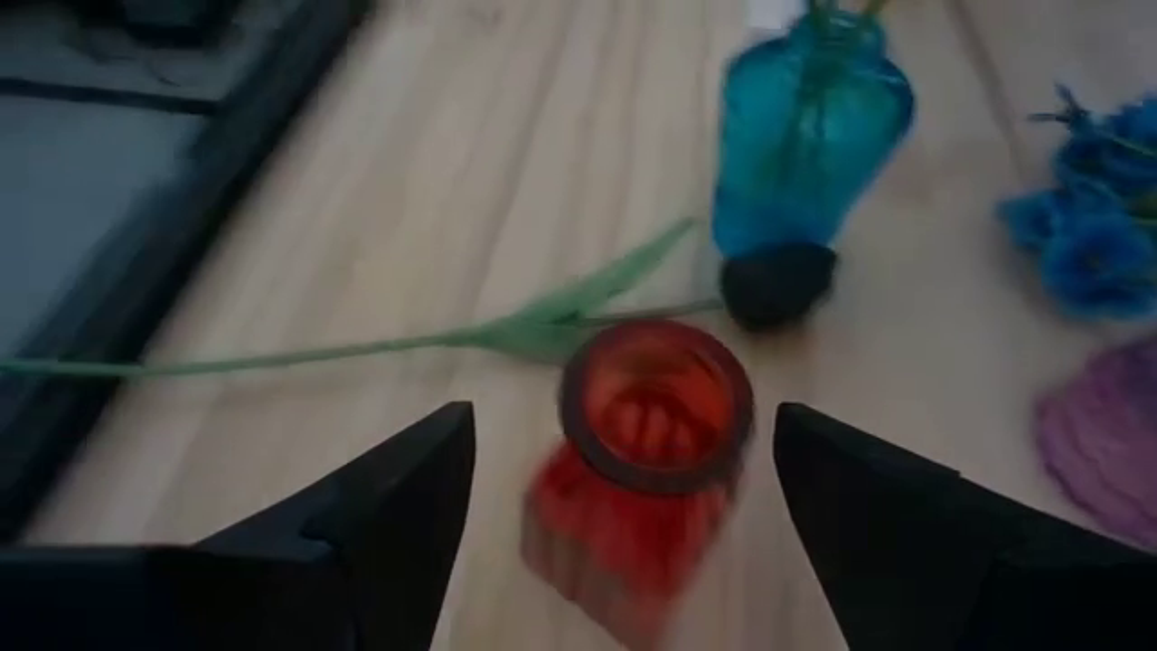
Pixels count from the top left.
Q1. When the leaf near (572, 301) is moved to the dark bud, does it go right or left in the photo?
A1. right

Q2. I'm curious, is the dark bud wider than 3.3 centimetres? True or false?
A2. True

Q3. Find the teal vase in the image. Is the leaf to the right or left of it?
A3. left

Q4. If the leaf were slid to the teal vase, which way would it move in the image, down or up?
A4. up

